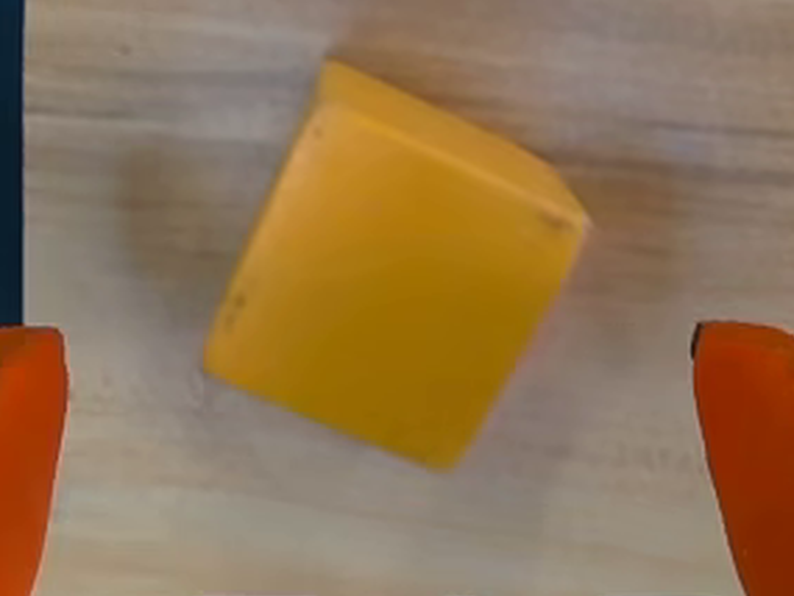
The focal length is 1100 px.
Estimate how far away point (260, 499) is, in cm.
19.6
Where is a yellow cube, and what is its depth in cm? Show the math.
Location: (413, 243)
Endpoints: (263, 214), (532, 330)
Apparent span = √((532 − 263)² + (330 − 214)²) = 293 px
Physical span ≈ 3.8 cm
Depth = focal length × physical span / apparent span = 1100 × 3.8 / 293 = 14.3 cm
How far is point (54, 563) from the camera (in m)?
0.202
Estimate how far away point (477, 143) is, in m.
0.156
